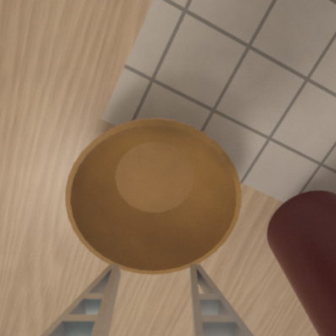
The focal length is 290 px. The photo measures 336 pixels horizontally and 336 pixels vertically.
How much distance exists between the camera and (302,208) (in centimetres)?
20.3

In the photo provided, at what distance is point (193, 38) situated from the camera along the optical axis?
17.0 cm

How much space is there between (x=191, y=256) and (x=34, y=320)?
162mm

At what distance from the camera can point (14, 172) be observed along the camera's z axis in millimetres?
202

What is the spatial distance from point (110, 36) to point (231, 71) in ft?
0.25

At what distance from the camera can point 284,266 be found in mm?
200

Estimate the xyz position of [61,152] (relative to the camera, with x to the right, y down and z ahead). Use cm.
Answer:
(-7.3, -1.1, 19.7)

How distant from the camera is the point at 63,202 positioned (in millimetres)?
213

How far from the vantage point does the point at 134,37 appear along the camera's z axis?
6.68 inches

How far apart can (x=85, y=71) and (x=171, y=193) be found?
0.329 feet

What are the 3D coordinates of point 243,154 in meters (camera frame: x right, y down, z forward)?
(0.052, -0.010, 0.202)

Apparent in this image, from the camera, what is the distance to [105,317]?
4.09 inches

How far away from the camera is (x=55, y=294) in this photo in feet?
0.81

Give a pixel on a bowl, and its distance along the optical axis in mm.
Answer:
[153, 196], 208 mm

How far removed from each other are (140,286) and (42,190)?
11.3 cm
